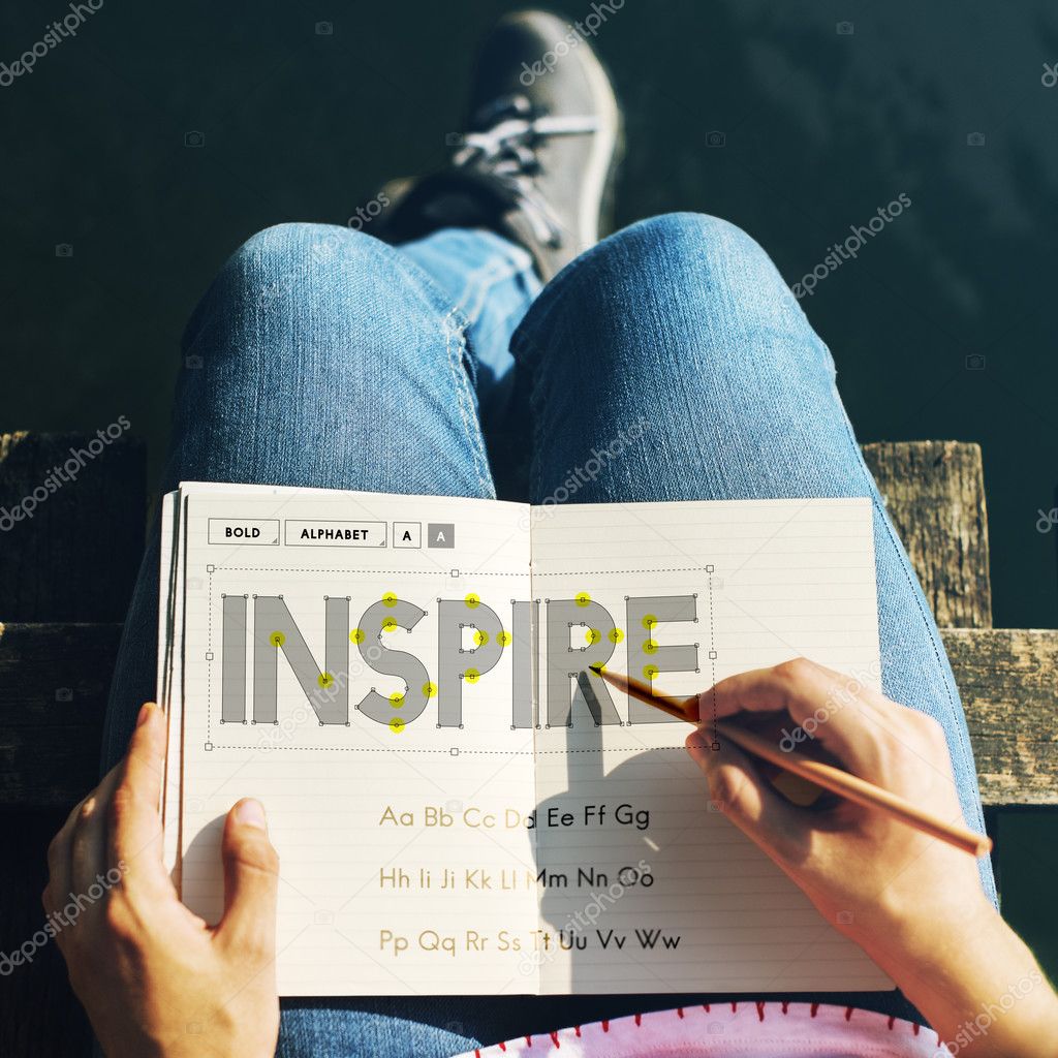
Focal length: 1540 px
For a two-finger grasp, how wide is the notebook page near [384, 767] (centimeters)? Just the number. 13.8
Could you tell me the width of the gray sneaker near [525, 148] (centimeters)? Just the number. 10.5
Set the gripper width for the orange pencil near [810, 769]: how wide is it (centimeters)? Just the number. 0.8
